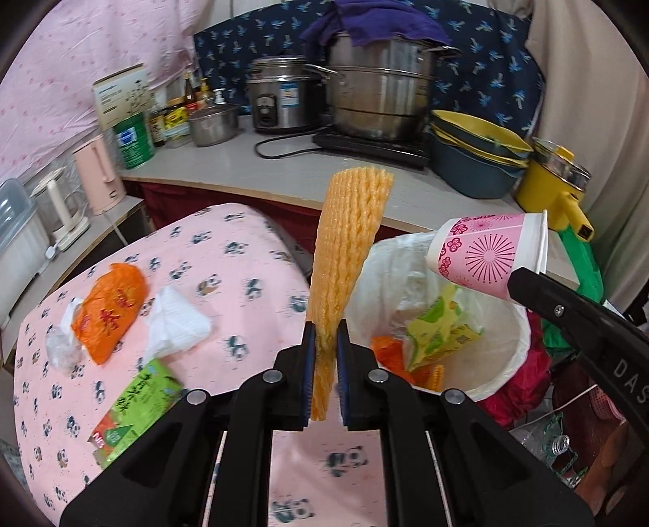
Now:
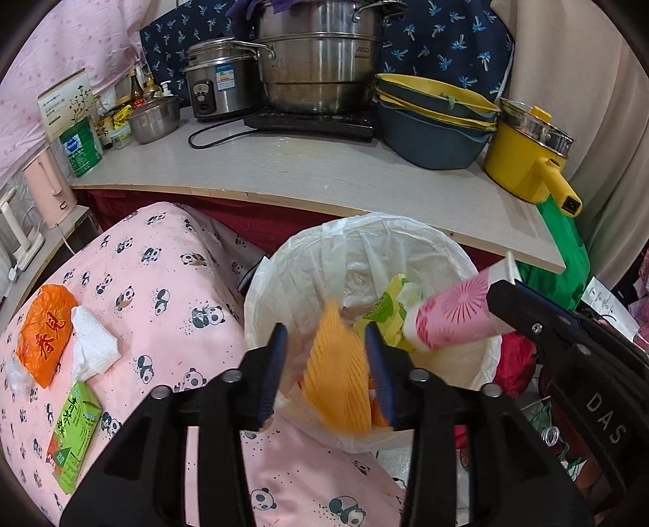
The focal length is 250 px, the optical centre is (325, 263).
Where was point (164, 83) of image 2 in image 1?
[218, 91]
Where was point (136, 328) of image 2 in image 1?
[225, 311]
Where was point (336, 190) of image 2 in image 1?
[403, 210]
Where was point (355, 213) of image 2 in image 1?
[420, 230]
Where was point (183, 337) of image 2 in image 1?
[282, 320]
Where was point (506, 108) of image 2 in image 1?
[537, 148]
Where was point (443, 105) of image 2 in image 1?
[489, 146]
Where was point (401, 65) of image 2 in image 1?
[444, 97]
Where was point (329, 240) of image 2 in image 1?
[400, 250]
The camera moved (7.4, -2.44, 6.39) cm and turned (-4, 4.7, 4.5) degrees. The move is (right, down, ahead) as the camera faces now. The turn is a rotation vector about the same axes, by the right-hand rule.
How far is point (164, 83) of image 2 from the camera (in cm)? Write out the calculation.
In image 1: (218, 91)
Lens distortion: too large to triangulate
Depth ≈ 69.0 cm
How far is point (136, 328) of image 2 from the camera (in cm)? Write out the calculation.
In image 1: (225, 311)
Lens distortion: too large to triangulate
Depth ≈ 21.9 cm
